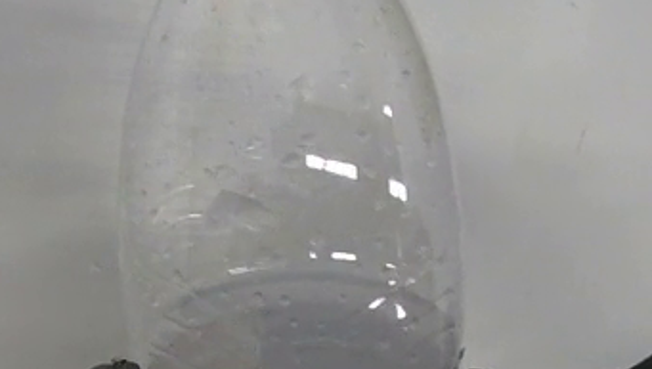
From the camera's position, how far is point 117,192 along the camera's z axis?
0.258 m

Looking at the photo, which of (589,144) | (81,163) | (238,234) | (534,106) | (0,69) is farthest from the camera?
(589,144)

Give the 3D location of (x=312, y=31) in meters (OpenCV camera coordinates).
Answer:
(-0.002, -0.021, 0.118)

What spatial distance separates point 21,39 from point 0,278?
0.223 feet

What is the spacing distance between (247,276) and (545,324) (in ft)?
1.143

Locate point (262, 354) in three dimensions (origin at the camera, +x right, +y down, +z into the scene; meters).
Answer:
(-0.009, 0.025, 0.122)

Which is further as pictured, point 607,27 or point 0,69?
point 607,27

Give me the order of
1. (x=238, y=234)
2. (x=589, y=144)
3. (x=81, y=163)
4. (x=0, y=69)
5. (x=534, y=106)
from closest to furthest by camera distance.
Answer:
1. (x=238, y=234)
2. (x=0, y=69)
3. (x=81, y=163)
4. (x=534, y=106)
5. (x=589, y=144)

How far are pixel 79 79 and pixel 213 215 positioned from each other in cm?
13.7

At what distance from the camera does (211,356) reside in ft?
0.406

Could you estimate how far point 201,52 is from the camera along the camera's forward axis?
4.69 inches

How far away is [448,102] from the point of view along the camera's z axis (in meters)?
0.344

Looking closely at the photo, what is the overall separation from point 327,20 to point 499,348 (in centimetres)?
32.9

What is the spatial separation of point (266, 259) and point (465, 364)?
30.0 centimetres

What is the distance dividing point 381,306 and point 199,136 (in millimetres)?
36

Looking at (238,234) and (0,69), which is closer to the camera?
(238,234)

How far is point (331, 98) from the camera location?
0.118m

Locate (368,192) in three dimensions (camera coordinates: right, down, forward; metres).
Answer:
(0.006, 0.001, 0.122)

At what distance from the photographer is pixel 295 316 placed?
0.397ft

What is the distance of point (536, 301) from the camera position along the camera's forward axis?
1.400 ft

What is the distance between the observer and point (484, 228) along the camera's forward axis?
15.09 inches

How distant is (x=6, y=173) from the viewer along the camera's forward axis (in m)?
0.234
